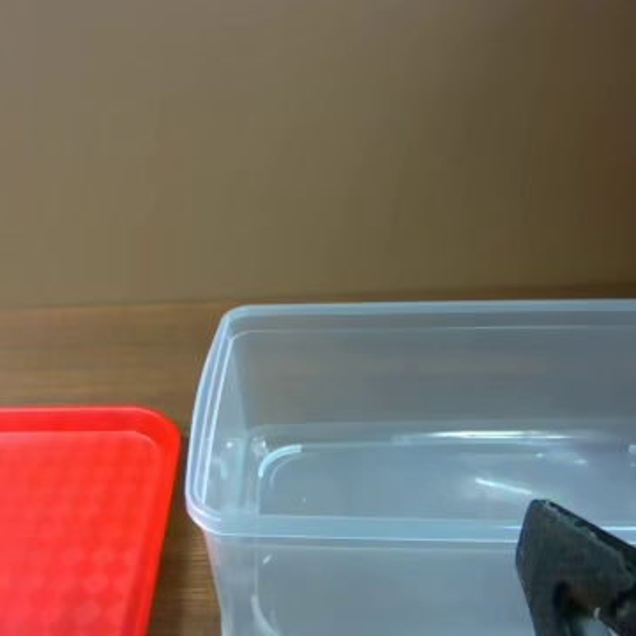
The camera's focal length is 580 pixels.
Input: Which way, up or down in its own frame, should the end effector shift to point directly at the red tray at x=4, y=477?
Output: down
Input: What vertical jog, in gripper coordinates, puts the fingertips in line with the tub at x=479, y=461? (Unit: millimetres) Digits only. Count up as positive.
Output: -170
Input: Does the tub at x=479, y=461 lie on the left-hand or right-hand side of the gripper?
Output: right
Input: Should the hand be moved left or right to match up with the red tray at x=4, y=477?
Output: left
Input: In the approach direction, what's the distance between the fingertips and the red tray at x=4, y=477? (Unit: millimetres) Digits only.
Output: 224
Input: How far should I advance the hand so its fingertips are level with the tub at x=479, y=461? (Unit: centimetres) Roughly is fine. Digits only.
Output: 23
